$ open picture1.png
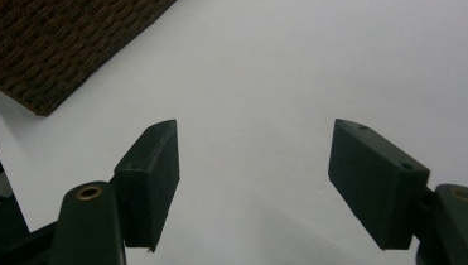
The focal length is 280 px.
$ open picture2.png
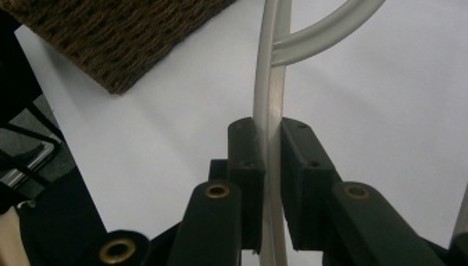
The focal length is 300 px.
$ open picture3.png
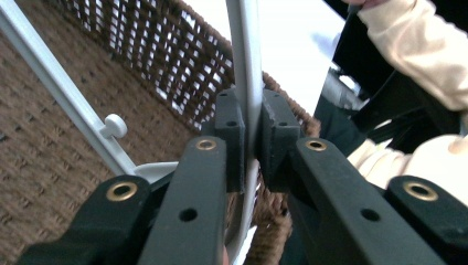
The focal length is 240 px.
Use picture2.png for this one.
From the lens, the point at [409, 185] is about 0.187 m away.
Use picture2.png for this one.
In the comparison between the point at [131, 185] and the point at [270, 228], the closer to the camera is the point at [270, 228].
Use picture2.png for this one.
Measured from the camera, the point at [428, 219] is 0.177 m away.
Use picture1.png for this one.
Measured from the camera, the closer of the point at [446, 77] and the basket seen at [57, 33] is the point at [446, 77].
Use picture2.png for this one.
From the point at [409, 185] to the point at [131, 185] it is 0.208 m.
